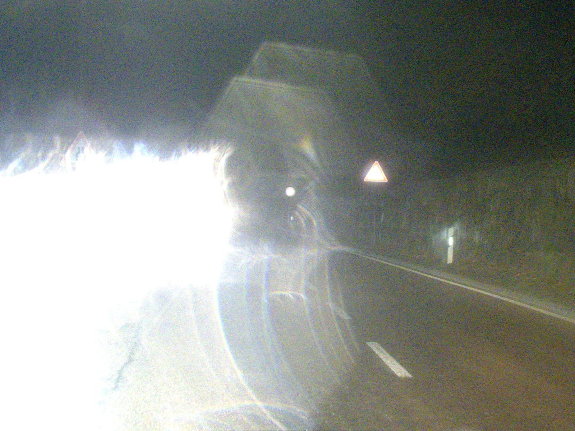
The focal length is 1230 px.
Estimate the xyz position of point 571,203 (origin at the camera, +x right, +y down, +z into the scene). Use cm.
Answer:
(533, -22, 2304)

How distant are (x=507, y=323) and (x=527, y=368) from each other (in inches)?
184

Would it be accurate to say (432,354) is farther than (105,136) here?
No

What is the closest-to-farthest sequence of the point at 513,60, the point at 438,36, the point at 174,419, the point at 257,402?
the point at 174,419, the point at 257,402, the point at 513,60, the point at 438,36

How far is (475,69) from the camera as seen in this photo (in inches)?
1632

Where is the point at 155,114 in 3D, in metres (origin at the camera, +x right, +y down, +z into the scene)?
(-2.71, -2.08, 25.37)

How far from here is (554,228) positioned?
23.2 meters

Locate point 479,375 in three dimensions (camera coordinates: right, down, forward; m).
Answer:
(1.79, 1.49, 11.48)

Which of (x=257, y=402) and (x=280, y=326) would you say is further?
(x=280, y=326)

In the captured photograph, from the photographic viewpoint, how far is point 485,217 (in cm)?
2945

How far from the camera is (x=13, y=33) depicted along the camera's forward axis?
24788mm

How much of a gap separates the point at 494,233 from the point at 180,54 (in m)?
8.65

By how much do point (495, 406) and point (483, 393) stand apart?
64 centimetres

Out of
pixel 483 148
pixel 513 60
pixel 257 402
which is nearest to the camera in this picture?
pixel 257 402

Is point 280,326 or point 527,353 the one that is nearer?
point 527,353

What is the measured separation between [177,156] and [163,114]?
3.00 ft

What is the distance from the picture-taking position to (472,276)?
85.7 feet

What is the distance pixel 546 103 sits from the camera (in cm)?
3784

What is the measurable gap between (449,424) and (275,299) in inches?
489

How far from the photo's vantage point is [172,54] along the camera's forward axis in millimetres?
25281

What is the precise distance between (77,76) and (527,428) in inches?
710

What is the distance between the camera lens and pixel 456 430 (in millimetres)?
8734

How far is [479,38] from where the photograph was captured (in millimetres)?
46470
